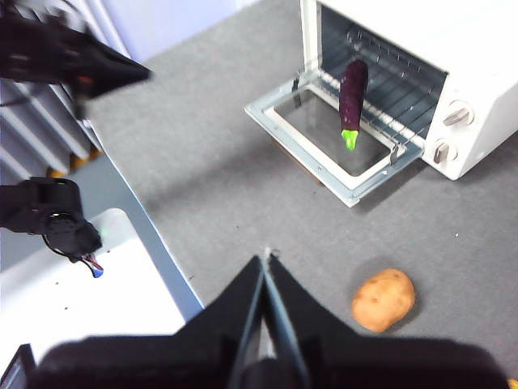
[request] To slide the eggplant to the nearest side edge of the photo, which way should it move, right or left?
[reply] right
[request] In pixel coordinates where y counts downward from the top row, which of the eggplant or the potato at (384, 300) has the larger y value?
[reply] the potato
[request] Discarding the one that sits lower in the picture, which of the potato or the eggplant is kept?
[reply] the eggplant
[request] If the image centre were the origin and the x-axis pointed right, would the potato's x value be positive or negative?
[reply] positive
